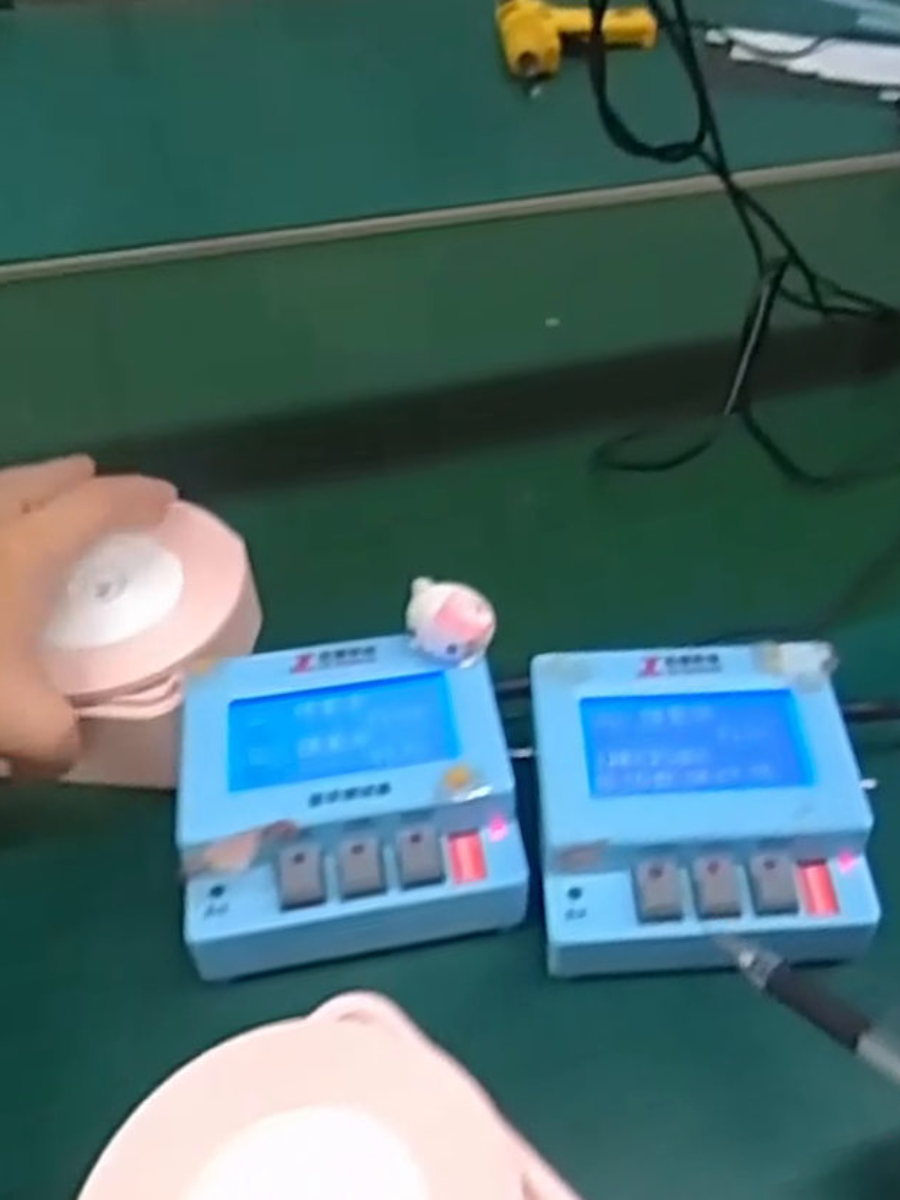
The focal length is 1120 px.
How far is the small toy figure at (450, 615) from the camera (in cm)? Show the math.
Opposite edges: (405, 619), (496, 619)
Physical size ≈ 3.1 cm
Apparent size = 496 - 405 = 91 px
Distance = focal length * physical size / apparent size = 1120 * 3.1 / 91 = 38.2 cm
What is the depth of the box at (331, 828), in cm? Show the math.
Opposite edges: (174, 821), (519, 821)
Physical size ≈ 11.2 cm
Apparent size = 519 - 174 = 345 px
Distance = focal length * physical size / apparent size = 1120 * 11.2 / 345 = 36.4 cm
